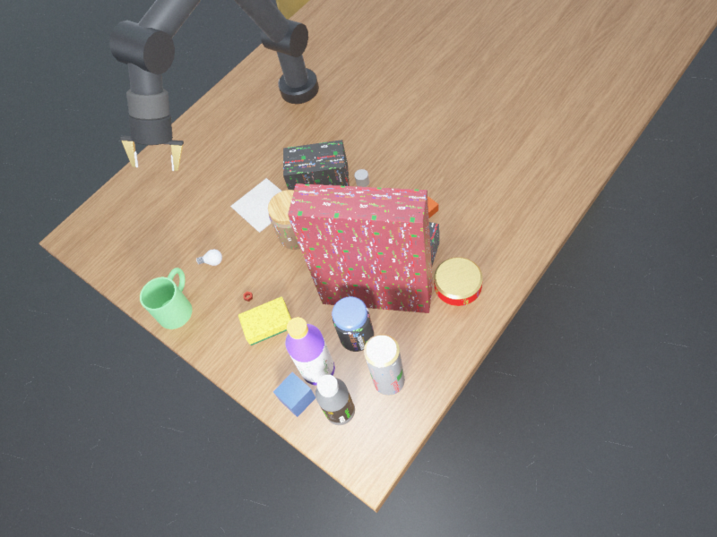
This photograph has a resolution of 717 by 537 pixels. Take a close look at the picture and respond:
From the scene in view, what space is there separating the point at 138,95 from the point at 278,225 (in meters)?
0.320

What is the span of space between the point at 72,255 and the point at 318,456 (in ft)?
2.223

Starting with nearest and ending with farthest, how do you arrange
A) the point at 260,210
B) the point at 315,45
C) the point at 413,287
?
the point at 413,287
the point at 260,210
the point at 315,45

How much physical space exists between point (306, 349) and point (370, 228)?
21.1 cm

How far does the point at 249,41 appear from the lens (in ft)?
9.033

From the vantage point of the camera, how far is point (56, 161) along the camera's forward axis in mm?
2517

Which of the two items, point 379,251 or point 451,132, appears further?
point 451,132

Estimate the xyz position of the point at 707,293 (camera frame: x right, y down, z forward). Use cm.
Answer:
(106.1, 7.5, 184.6)

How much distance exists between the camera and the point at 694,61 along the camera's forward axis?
7.668 feet

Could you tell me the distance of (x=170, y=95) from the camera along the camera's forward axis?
2.636m

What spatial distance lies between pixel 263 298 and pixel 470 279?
1.253ft

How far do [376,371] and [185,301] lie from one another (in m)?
0.410

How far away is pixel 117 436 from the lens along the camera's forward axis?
6.100ft

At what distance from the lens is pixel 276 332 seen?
1.082m

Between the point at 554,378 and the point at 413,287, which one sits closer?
the point at 413,287

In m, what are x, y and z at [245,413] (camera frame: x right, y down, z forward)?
(-0.344, 0.442, 1.842)

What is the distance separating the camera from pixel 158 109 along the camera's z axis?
101.8cm

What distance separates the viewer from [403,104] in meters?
1.345

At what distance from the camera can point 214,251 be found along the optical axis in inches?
45.97

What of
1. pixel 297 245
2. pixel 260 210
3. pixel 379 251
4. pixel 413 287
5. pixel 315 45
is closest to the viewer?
pixel 379 251

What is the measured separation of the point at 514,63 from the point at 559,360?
88.7 centimetres

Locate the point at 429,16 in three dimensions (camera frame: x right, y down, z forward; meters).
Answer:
(0.174, -0.617, 1.486)
